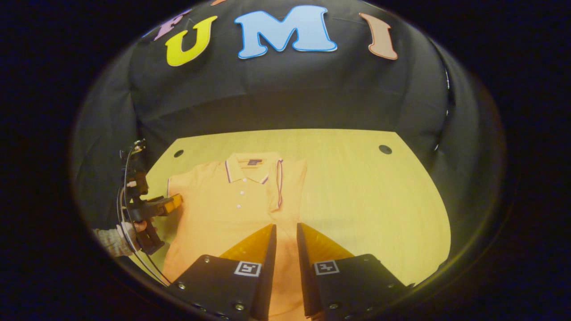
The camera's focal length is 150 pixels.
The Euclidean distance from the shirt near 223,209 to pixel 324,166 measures 31 centimeters.
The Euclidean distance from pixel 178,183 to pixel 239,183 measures 23 centimeters.
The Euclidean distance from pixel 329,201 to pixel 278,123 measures 43 centimeters.
